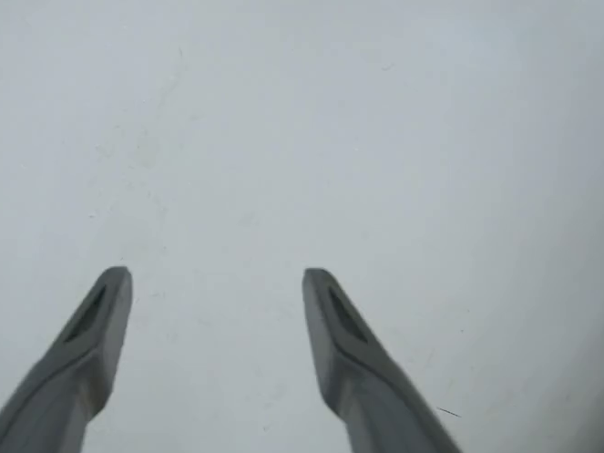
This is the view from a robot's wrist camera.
depth reading for the spot at pixel [332, 21]: 387 millimetres
depth reading for the spot at pixel [204, 75]: 364 millimetres
depth reading for the spot at pixel [559, 196]: 516 millimetres
depth reading for the spot at pixel [493, 257]: 512 millimetres
depth reading for the spot at pixel [558, 186]: 512 millimetres
depth reading for the spot at pixel [128, 33]: 335 millimetres
